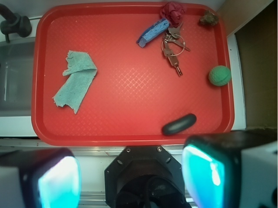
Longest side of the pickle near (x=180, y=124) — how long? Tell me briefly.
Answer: The estimate for the length of the pickle near (x=180, y=124) is 76 mm.
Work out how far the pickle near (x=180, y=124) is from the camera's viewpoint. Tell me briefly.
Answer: The estimated depth of the pickle near (x=180, y=124) from the camera is 281 mm.
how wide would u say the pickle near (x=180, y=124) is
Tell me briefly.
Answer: In reality, the pickle near (x=180, y=124) is 25 mm wide.
